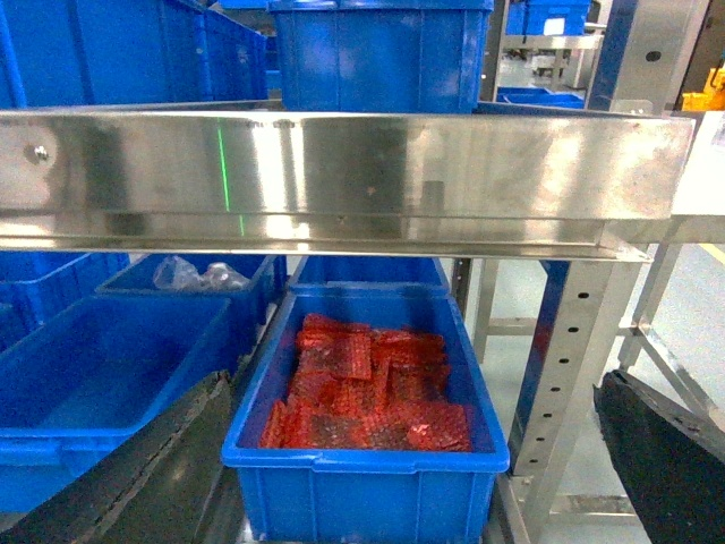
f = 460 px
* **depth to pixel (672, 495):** 7.9 cm
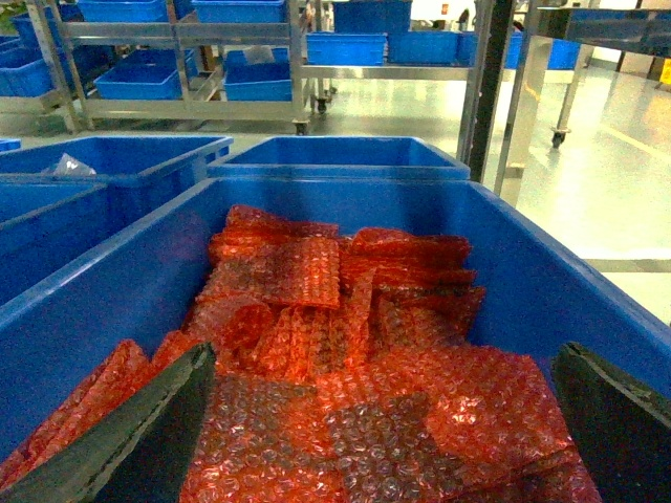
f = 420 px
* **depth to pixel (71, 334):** 25.3 cm
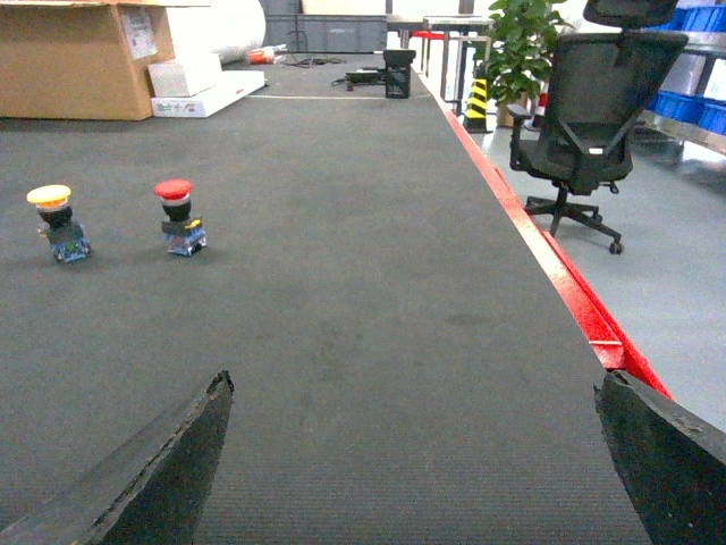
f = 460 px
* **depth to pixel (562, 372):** 35.9 cm
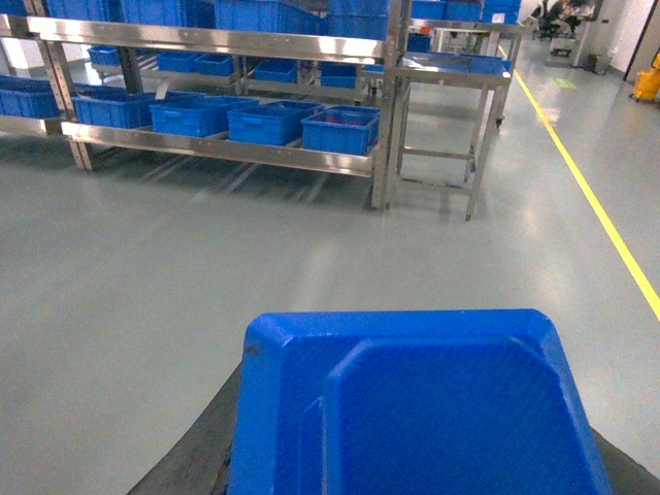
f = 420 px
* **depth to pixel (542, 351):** 6.2 cm
